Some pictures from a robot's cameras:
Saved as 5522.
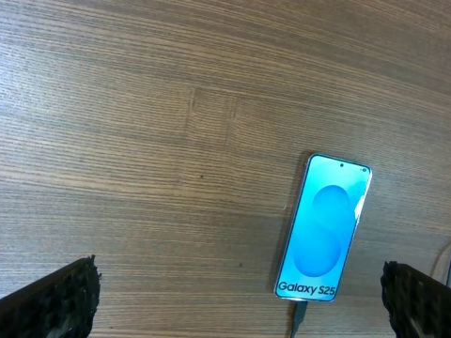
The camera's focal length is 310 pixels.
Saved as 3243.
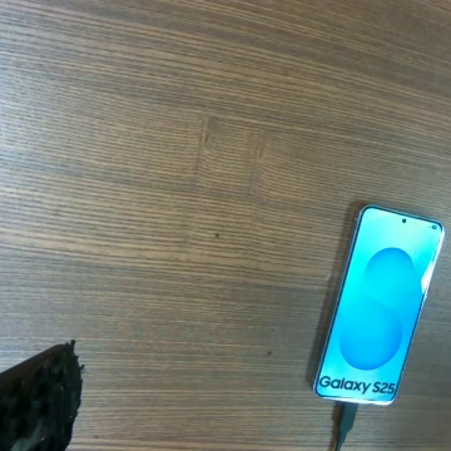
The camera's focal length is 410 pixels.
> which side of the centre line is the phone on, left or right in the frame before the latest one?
right
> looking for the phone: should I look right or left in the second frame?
right
